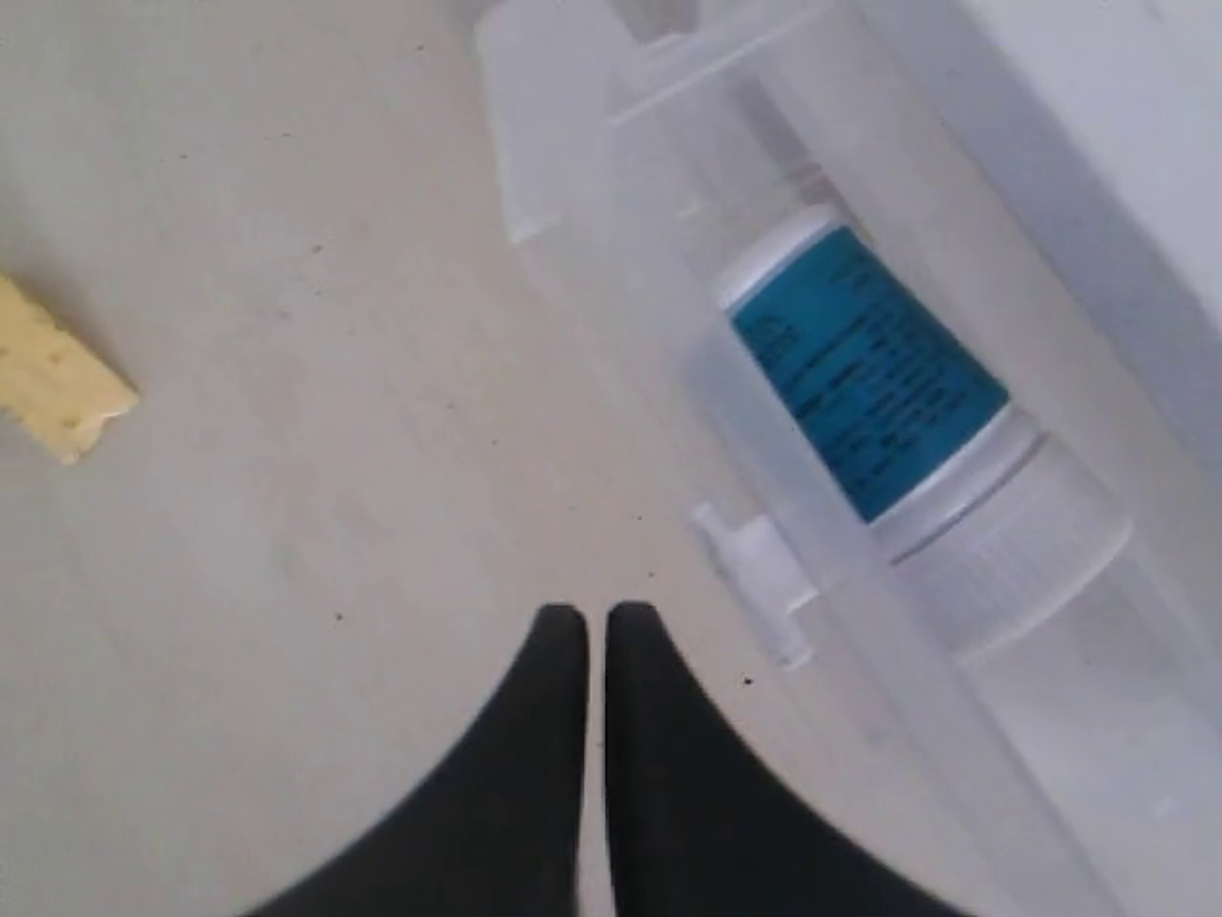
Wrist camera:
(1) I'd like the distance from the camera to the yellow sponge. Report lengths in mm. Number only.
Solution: 331
